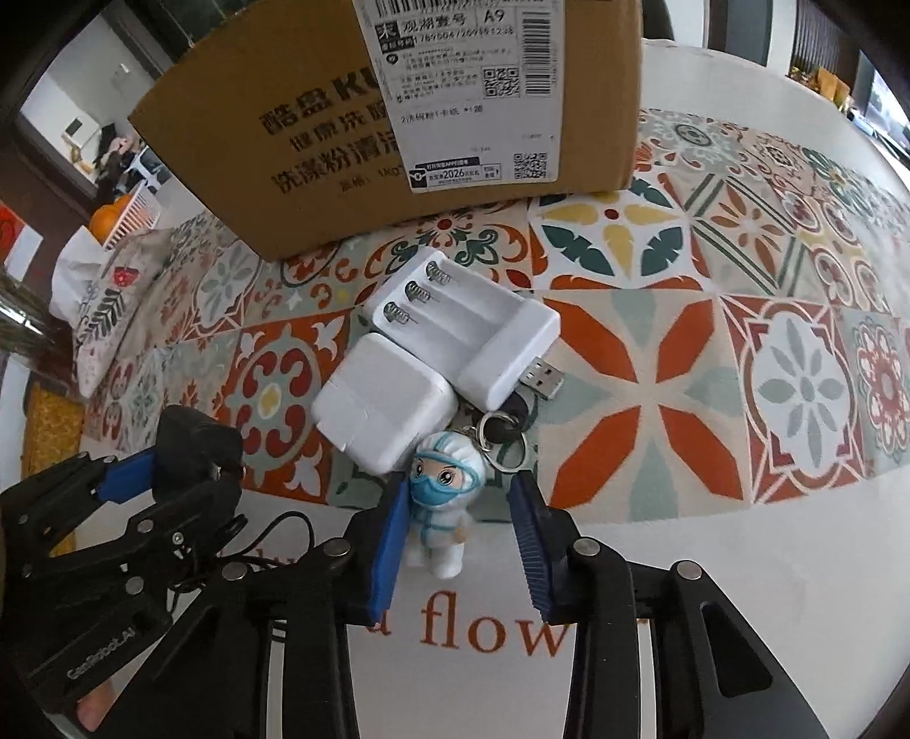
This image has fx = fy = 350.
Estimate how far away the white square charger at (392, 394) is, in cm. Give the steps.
Actual size ≈ 4.3 cm
Edges: (345, 454), (420, 361)
Apparent size = √((420 − 345)² + (454 − 361)²) = 119 px
Depth = focal length × actual size ÷ apparent size = 350 × 4.3 ÷ 119 = 12.6 cm
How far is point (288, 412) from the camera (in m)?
0.167
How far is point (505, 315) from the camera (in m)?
0.140
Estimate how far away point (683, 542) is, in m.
0.106
